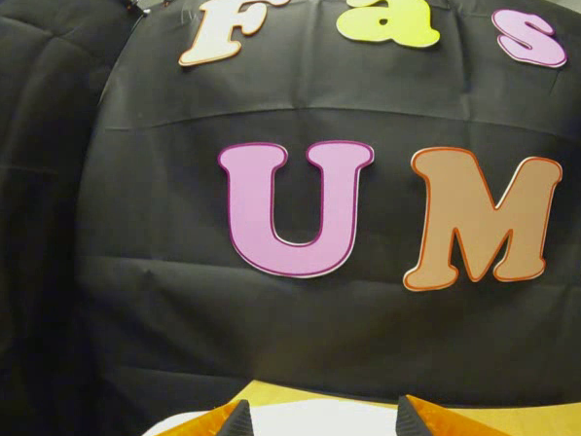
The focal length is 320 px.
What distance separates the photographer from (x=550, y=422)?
13.66 inches

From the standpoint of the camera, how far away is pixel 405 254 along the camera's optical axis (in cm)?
54.0

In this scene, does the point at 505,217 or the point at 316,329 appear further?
the point at 316,329

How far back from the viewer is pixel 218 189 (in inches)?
25.19

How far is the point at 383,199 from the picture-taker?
0.544m

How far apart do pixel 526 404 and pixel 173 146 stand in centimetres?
115.3

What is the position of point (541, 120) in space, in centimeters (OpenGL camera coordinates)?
(49.1, 25.0, -43.9)

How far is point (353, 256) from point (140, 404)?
826 mm

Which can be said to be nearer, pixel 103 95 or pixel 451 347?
pixel 451 347

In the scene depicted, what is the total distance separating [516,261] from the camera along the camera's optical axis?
47.9 centimetres

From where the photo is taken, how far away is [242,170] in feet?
2.030

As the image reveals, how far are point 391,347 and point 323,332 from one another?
15.2 centimetres

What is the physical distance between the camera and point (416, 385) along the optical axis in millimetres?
565

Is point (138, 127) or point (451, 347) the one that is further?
point (138, 127)

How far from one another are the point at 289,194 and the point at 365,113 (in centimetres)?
23.4

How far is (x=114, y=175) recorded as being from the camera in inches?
27.22

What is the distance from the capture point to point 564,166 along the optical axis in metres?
0.429

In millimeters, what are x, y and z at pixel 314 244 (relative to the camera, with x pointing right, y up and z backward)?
(46, -58, -587)

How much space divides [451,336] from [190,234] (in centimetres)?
61.8

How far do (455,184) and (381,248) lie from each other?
193mm

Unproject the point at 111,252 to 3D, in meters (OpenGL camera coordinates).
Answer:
(-0.465, -0.085, -0.695)
